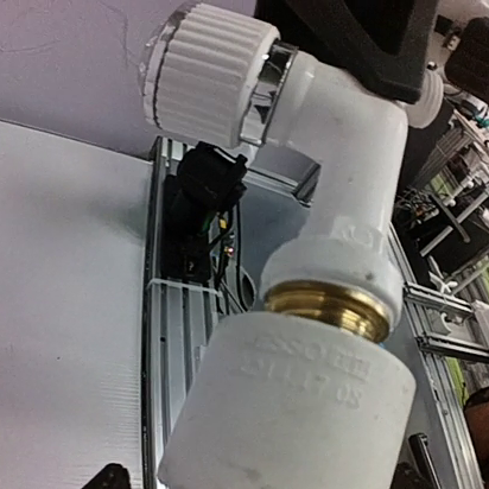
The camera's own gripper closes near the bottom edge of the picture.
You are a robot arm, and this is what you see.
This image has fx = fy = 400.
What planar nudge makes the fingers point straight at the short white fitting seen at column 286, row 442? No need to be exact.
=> 0 cm right and 4 cm up
